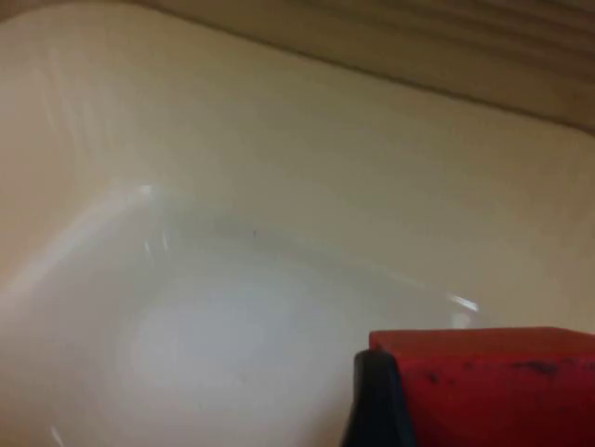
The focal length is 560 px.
[INFO] the spot at pixel (239, 387) depth (from camera): 28.5 cm
[INFO] the red rectangular block near (493, 386) range from camera: 9.6 cm
[INFO] the spot at pixel (470, 406)/the spot at pixel (112, 74) farther from lens: The spot at pixel (112, 74)
[INFO] nearer of the spot at pixel (353, 429) and the spot at pixel (33, 44): The spot at pixel (353, 429)
[INFO] point-to-point distance the red rectangular block near (493, 386)–the spot at pixel (353, 429): 2.9 cm
[INFO] measured depth of the spot at pixel (474, 264): 30.4 cm
